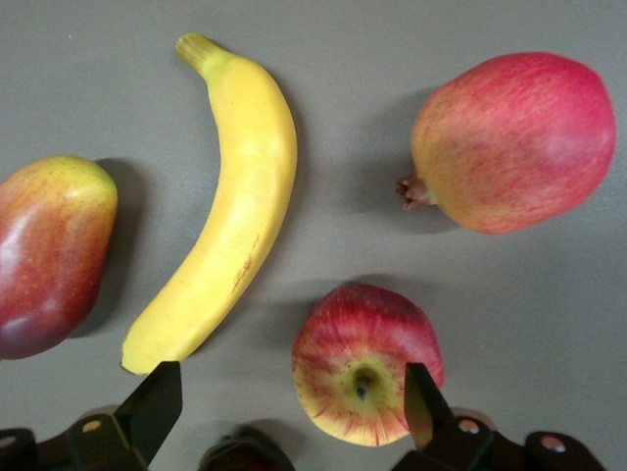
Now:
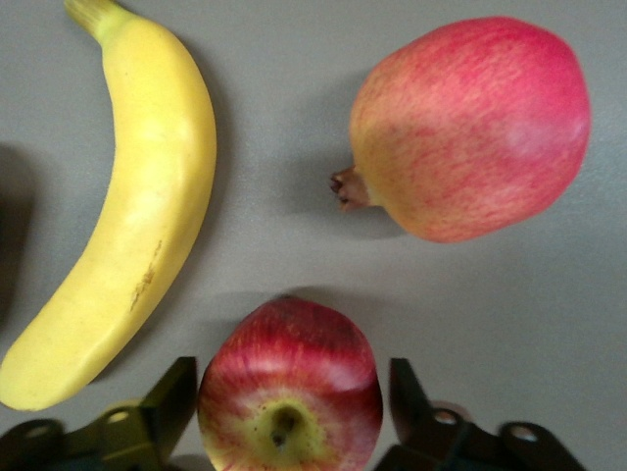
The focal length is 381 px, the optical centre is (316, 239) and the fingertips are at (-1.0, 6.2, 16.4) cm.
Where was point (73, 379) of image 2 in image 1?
[184, 348]
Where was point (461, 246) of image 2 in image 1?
[507, 237]
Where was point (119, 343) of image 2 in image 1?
[217, 320]
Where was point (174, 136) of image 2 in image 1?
[270, 151]
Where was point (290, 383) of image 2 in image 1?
[371, 345]
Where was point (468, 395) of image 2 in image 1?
[511, 369]
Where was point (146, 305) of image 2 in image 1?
[241, 289]
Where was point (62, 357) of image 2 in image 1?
[177, 329]
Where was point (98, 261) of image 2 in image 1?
[208, 252]
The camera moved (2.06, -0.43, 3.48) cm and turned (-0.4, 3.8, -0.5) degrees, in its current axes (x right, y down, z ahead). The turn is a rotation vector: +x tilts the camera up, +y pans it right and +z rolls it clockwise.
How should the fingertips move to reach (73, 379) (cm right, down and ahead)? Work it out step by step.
In image 1: (184, 348)
Lens distortion: small
With the camera's turn undone = (184, 348) rotated by (0.4, -3.8, 0.5) degrees = (154, 347)
Shift in x = 154 - 73 = 81 px
Pixels from centre = 154 - 316 = -162 px
Depth = (focal length * move right - pixels from centre * move ahead) / shift = (381 * 2.06 - (-162) * 3.48) / 81 = (784.86 - (-563.76)) / 81 = 1348.62 / 81 = 16.6 cm
Right of the camera ≈ -10.7 cm
Down from the camera ≈ 6.2 cm
From the fingertips = (right, down, depth) - fingertips = (-10.7, 6.2, 16.6) - (-1.0, 6.2, 16.4) = (-9.7, 0.0, 0.2) cm
Between the fingers? no
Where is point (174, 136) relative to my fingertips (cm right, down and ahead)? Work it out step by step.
In image 1: (270, 151)
Lens distortion: small
With the camera's turn undone = (270, 151) rotated by (0.4, -3.8, 0.5) degrees = (245, 147)
Shift in x = 245 - 174 = 71 px
Pixels from centre = 245 - 316 = -71 px
Depth = (focal length * move right - pixels from centre * move ahead) / shift = (381 * 2.06 - (-71) * 3.48) / 71 = (784.86 - (-247.08)) / 71 = 1031.94 / 71 = 14.5 cm
Right of the camera = (x - centre x) * depth / focal length = (174 - 316) * 14.5 / 381 = -5.4 cm
Down from the camera = (y - centre y) * depth / focal length = (136 - 239) * 14.5 / 381 = -3.9 cm
From the fingertips = (right, down, depth) - fingertips = (-5.4, -3.9, 14.5) - (-1.0, 6.2, 16.4) = (-4.4, -10.1, -1.9) cm
Between the fingers? no
